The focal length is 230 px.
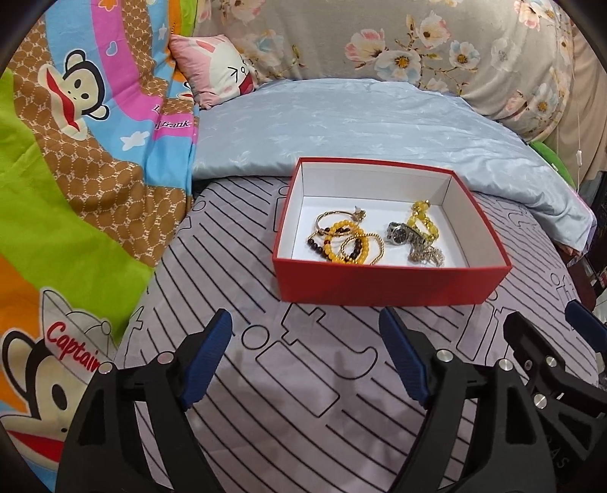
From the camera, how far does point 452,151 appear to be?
0.386 m

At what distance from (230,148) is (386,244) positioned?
1.062ft

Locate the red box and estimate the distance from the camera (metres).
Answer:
[391, 283], 0.182 metres

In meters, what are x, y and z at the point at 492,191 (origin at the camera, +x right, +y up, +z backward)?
(0.364, 0.106, -0.331)

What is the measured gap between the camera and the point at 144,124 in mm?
351

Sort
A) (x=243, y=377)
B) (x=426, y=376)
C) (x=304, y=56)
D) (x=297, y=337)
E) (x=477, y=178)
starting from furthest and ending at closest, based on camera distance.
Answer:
1. (x=304, y=56)
2. (x=477, y=178)
3. (x=297, y=337)
4. (x=243, y=377)
5. (x=426, y=376)

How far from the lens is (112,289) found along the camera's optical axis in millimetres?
216

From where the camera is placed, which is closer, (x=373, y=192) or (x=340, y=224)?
(x=340, y=224)

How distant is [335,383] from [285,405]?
4.5 centimetres

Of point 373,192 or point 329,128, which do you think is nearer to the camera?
point 373,192

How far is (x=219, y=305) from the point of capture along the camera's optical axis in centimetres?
22.0

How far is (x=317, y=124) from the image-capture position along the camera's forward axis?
467 mm

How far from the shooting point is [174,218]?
0.342 metres

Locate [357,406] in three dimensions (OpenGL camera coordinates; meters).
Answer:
(0.043, -0.130, -0.154)

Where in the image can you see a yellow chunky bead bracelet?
(423,222)

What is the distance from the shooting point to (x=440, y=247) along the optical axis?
26.3cm

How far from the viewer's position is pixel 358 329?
20.1 cm

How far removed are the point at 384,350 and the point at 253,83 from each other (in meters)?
1.116

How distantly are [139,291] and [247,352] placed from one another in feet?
0.622
